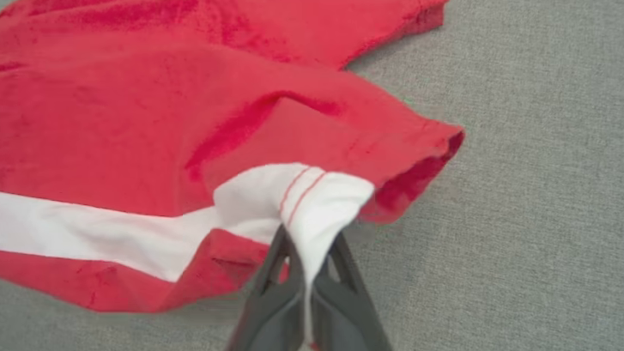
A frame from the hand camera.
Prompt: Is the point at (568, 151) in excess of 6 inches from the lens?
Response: Yes.

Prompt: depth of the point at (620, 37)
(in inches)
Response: In this image, the depth of the point at (620, 37) is roughly 11.0 inches.

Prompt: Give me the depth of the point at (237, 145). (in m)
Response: Seen from the camera, the point at (237, 145) lies at a depth of 0.166 metres.

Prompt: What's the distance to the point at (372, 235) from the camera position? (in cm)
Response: The distance from the camera to the point at (372, 235) is 24.4 centimetres.

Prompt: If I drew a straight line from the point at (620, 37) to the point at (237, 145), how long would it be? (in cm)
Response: As the crow flies, the point at (620, 37) to the point at (237, 145) is 26.7 centimetres.

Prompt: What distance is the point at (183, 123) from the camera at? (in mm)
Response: In this image, the depth of the point at (183, 123) is roughly 196 millimetres.

